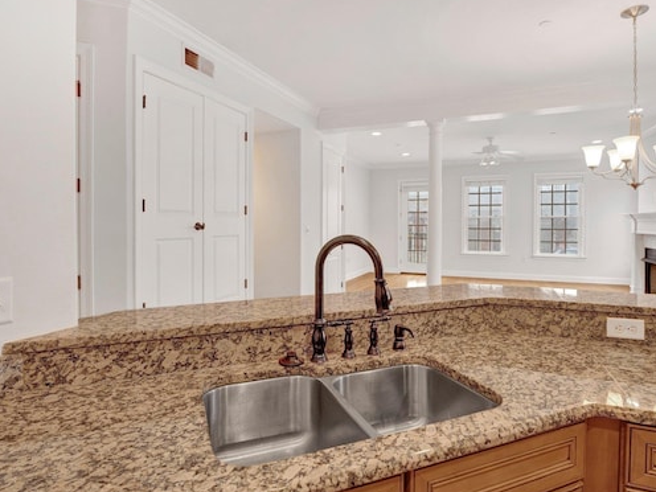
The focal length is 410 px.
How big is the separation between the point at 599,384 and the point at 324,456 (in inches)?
32.4

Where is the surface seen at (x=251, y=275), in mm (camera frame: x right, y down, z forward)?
(-719, 281, 3890)

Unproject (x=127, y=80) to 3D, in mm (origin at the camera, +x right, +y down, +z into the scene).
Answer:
(-1290, -1070, 2640)

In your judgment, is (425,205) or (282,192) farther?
(425,205)

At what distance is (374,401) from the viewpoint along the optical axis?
130 cm

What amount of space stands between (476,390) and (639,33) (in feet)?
11.0

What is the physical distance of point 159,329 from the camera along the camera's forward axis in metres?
1.22

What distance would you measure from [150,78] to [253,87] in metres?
1.24

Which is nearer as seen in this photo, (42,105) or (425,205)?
(42,105)

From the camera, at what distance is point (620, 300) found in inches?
62.8

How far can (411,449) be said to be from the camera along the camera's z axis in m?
0.79

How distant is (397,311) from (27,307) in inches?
45.7

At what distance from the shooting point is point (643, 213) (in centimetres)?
628

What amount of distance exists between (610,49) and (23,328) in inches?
166

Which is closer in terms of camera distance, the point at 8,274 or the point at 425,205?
the point at 8,274

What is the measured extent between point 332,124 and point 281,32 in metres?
2.02

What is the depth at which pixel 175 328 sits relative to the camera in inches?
48.7

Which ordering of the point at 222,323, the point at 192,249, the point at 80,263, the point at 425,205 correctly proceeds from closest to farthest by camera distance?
the point at 222,323 → the point at 80,263 → the point at 192,249 → the point at 425,205

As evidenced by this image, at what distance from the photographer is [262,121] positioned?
14.2ft

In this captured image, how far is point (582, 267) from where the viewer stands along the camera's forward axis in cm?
837

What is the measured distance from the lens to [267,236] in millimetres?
4876

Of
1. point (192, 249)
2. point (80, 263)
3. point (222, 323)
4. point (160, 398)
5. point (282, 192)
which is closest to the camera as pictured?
point (160, 398)

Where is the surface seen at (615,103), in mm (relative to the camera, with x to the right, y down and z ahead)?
(2838, -1402, 3978)
